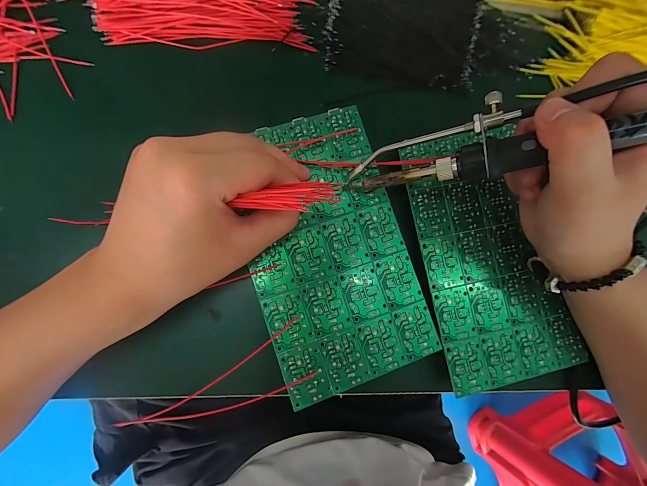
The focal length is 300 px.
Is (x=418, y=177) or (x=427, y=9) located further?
(x=427, y=9)

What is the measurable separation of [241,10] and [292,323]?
0.214m

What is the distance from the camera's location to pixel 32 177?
0.626ft

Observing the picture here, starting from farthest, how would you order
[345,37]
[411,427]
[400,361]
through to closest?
[411,427] > [345,37] > [400,361]

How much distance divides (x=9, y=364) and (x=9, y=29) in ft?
0.700

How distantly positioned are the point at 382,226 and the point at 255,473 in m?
0.283

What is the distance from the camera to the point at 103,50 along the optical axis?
20.6 cm

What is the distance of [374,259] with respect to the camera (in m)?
0.201

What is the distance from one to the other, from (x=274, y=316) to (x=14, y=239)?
16.6 cm

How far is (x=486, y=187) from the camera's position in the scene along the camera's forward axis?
21.6 cm

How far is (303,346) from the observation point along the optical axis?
0.618 ft

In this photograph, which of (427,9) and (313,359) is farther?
(427,9)

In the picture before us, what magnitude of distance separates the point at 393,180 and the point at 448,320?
0.101 metres

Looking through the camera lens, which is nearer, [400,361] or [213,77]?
[400,361]

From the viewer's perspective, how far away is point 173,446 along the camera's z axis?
300 mm

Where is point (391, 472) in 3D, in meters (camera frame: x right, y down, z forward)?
(0.068, 0.229, 0.302)

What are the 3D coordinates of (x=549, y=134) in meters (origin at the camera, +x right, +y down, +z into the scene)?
(0.099, -0.047, 0.132)

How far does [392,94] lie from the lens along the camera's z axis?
22.7cm

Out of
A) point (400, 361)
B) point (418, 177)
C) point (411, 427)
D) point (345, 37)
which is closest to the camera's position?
point (418, 177)

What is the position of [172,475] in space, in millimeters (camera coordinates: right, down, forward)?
(-152, 234, 305)

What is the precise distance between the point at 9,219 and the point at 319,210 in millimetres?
192

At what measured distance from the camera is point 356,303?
19.6 cm

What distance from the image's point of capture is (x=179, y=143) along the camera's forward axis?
13.3 centimetres
